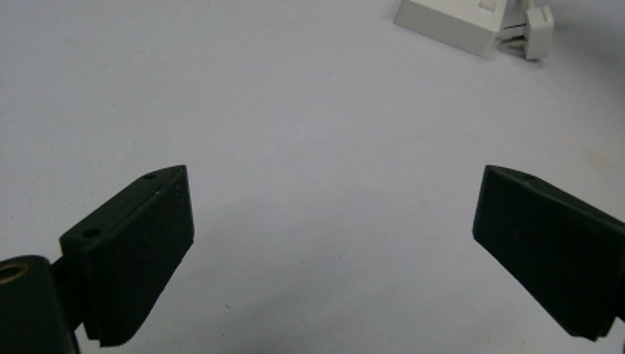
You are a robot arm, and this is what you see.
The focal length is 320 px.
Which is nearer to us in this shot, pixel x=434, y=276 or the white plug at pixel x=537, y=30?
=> Pixel x=434, y=276
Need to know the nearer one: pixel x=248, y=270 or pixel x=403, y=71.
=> Pixel x=248, y=270
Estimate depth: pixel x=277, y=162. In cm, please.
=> 17.2 centimetres
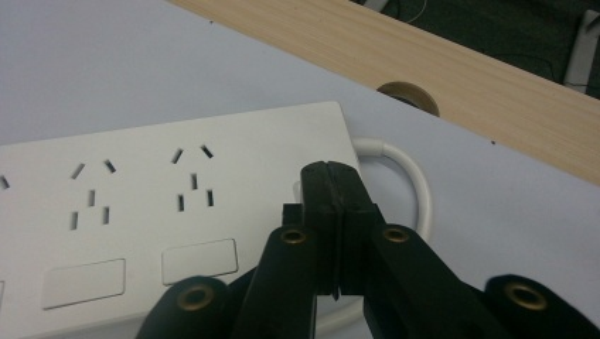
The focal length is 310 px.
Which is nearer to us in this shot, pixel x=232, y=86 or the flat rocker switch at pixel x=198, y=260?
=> The flat rocker switch at pixel x=198, y=260
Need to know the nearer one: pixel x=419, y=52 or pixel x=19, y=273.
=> Pixel x=19, y=273
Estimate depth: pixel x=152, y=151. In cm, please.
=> 14.5 centimetres
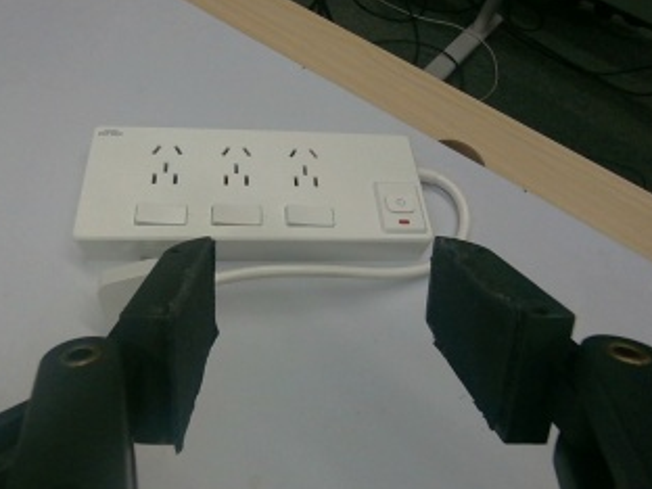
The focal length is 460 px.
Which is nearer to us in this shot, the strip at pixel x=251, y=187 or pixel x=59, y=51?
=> The strip at pixel x=251, y=187
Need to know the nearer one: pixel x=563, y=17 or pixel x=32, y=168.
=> Pixel x=32, y=168
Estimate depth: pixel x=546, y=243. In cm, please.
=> 33.3 centimetres
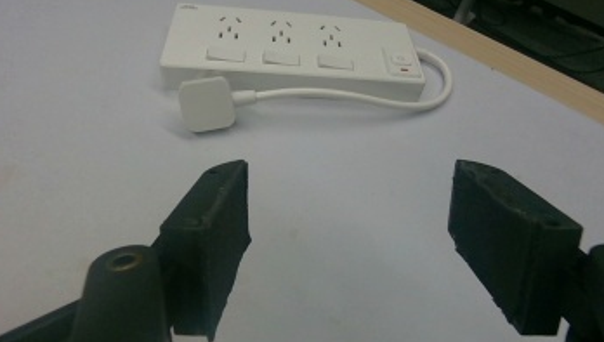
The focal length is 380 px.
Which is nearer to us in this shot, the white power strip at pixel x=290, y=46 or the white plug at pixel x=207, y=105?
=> The white plug
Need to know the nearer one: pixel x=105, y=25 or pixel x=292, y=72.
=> Pixel x=292, y=72
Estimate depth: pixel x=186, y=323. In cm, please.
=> 7.4 centimetres
